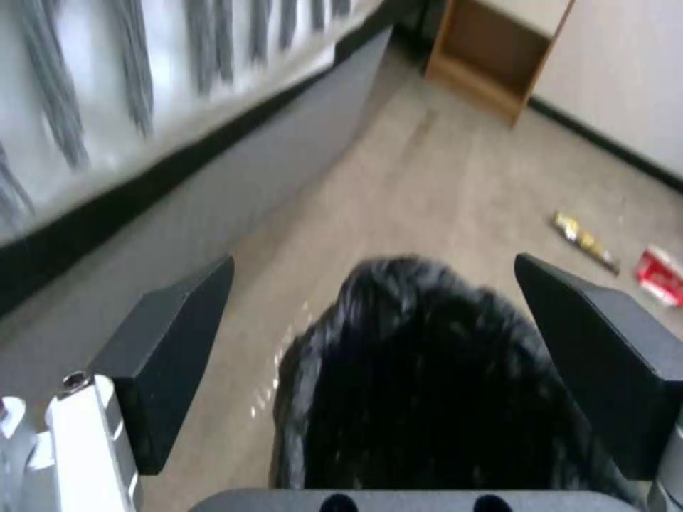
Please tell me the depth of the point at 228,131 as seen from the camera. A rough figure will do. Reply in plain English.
From the viewpoint of this photo, the point at 228,131 is 45cm away.
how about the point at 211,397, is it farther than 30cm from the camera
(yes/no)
Yes
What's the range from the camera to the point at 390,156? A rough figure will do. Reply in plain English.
The depth of the point at 390,156 is 100cm.
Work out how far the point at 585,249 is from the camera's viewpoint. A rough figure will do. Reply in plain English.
The point at 585,249 lies at roughly 99cm from the camera.
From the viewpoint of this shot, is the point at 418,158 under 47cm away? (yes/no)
No
